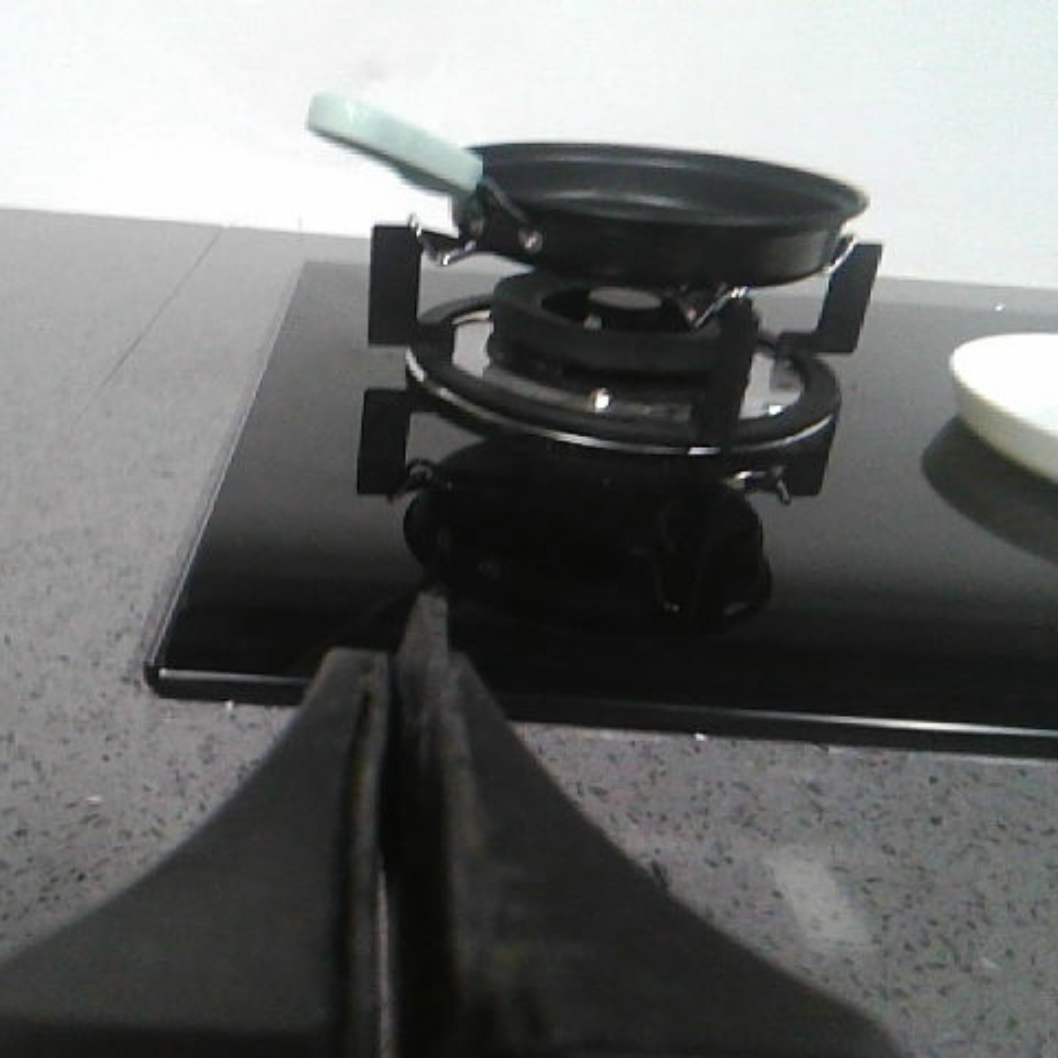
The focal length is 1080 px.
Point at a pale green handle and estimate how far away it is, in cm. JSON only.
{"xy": [389, 133], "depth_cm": 31.5}
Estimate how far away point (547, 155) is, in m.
0.483
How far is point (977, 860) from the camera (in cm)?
21.7
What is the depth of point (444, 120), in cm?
67.2
